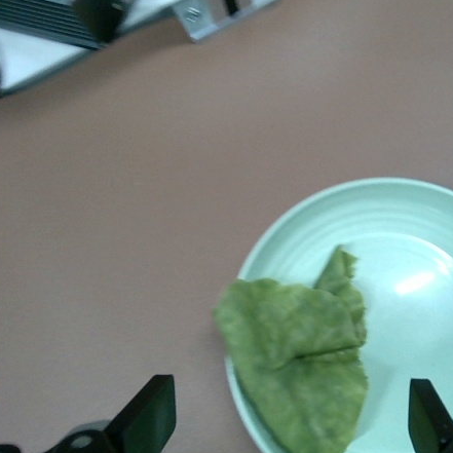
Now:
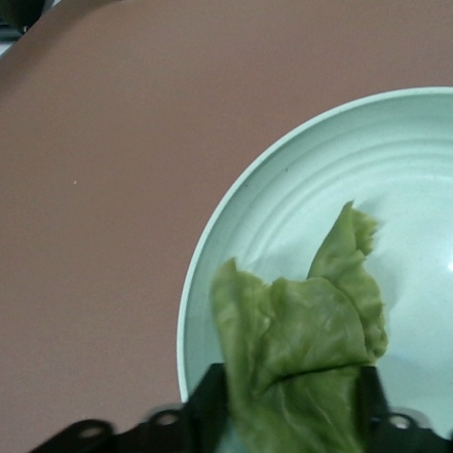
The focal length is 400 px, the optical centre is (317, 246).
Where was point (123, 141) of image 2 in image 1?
[188, 162]
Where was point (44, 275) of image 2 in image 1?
[109, 255]
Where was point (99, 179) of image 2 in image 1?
[164, 187]
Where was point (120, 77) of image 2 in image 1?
[190, 109]
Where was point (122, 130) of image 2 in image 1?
[188, 153]
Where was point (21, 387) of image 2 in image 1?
[82, 338]
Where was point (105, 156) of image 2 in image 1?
[171, 170]
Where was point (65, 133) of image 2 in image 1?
[137, 143]
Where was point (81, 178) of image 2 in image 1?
[148, 183]
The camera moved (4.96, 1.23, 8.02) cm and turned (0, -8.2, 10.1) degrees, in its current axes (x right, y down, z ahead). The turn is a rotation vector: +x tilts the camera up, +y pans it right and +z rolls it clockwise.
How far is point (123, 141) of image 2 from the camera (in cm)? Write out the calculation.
Match in image 1: (188, 162)
Lens distortion: small
Corrected for the turn = (188, 162) rotated by (0, 8.2, -10.1) degrees = (236, 183)
Parallax in x = 236 − 123 = 113 px
Pixels from centre = 236 − 317 = -81 px
Depth = (focal length × move right − pixels from centre × move ahead) / parallax = (400 × 4.96 − (-81) × 8.02) / 113 = (1984 − (-649.62)) / 113 = 2633.62 / 113 = 23.3 cm
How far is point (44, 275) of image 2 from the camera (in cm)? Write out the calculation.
Match in image 1: (109, 255)
Lens distortion: small
Corrected for the turn = (109, 255) rotated by (0, 8.2, -10.1) degrees = (181, 284)
Parallax in x = 181 − 44 = 137 px
Pixels from centre = 181 − 317 = -136 px
Depth = (focal length × move right − pixels from centre × move ahead) / parallax = (400 × 4.96 − (-136) × 8.02) / 137 = (1984 − (-1090.72)) / 137 = 3074.72 / 137 = 22.4 cm
